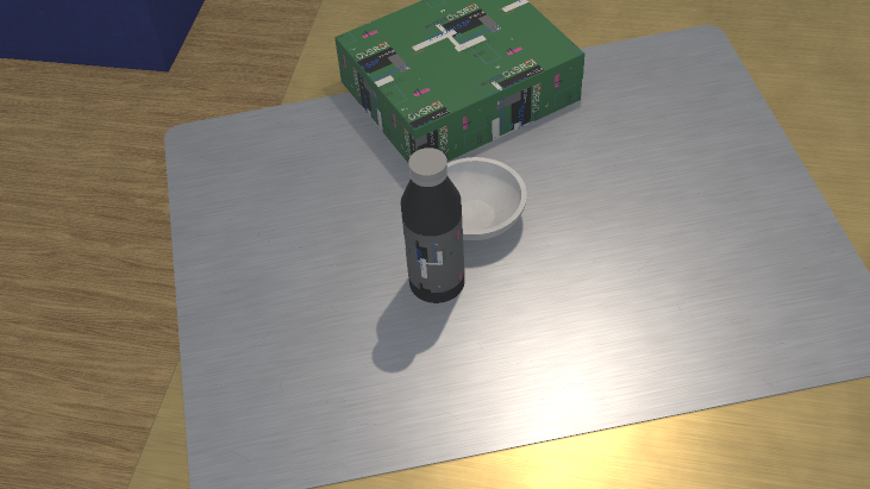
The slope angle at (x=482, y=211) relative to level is 0 deg.
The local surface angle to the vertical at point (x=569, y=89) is 0 deg.
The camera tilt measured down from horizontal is 50 deg.
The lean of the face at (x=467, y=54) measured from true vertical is 90 deg.
